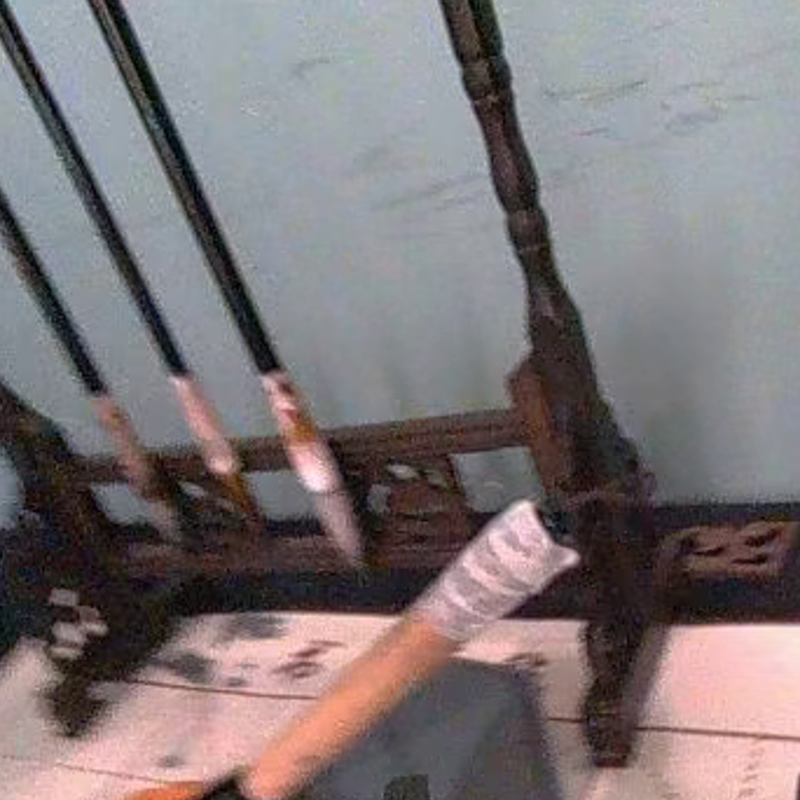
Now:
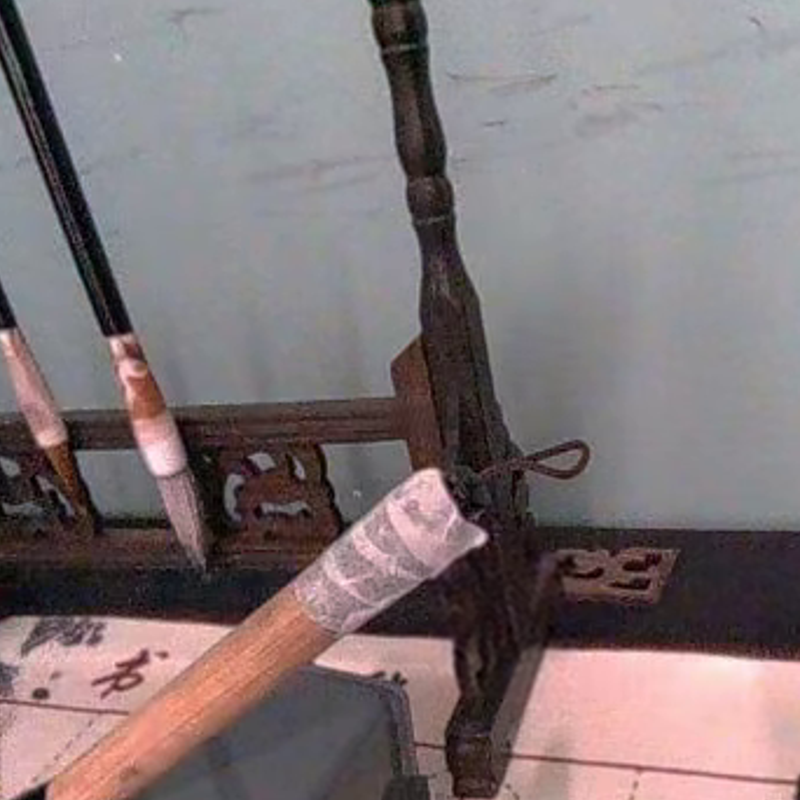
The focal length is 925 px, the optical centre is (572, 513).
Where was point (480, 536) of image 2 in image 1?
[569, 557]
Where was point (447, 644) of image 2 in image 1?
[582, 625]
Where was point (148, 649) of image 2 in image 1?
[320, 640]
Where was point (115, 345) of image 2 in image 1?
[270, 382]
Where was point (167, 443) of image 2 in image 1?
[320, 464]
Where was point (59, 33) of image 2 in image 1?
[202, 97]
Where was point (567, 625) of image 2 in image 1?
[690, 603]
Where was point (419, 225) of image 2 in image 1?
[521, 254]
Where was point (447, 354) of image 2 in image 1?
[555, 368]
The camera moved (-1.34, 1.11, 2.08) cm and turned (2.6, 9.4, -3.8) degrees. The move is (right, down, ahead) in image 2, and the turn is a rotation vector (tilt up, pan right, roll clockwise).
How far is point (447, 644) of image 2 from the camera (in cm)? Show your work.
Same point in image 1: (582, 625)
Lens distortion: small
Without the rotation = (582, 625) rotated by (-2.6, -9.4, 3.8) degrees = (420, 665)
Shift in x = 420 − 447 = -27 px
Pixels from centre = 420 − 572 = -152 px
Depth = (focal length × move right − pixels from centre × move ahead) ÷ shift = (925 × (-1.34) − (-152) × 2.08) ÷ (-27) = (-1239.5 − (-316.16)) ÷ (-27) = -923.34 ÷ (-27) = 34.2 cm
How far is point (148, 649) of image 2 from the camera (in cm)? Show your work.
Same point in image 1: (320, 640)
Lens distortion: small
Without the rotation = (320, 640) rotated by (-2.6, -9.4, 3.8) degrees = (135, 669)
Shift in y = 669 − 649 = 20 px
Pixels from centre = 669 − 513 = 156 px
Depth = (focal length × move down − pixels from centre × move ahead) ÷ shift = (925 × 1.11 − 156 × 2.08) ÷ 20 = (1026.75 − 324.48) ÷ 20 = 702.27 ÷ 20 = 35.1 cm
